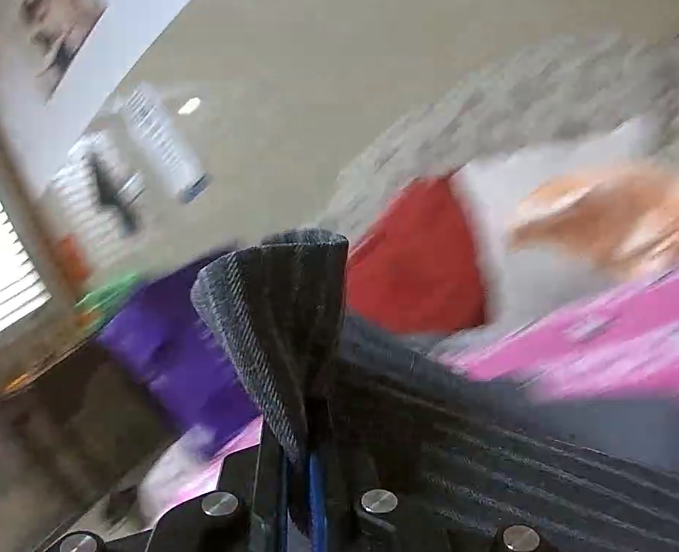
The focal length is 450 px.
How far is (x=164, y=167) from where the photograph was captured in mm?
1779

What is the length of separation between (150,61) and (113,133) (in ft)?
1.46

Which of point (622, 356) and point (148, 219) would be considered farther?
point (148, 219)

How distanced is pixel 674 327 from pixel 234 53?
1495mm

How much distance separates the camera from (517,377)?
45.0cm

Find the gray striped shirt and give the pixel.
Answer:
(280,305)

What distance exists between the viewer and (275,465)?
0.305ft

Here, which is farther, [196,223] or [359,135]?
[196,223]

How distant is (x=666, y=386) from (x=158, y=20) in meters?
1.90

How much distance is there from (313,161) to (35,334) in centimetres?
190.8

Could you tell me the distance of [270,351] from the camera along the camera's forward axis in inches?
3.98

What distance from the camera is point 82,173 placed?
6.821ft

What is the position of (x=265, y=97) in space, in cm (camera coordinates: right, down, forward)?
(-23.3, -59.7, 142.9)

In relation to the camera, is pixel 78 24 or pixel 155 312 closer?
pixel 155 312

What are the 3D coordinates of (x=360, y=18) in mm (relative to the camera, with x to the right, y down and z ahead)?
(82, -750, 1180)

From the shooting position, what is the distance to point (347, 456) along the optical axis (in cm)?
9.4

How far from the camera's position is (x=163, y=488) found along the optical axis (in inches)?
30.54

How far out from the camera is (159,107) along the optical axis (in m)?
1.66
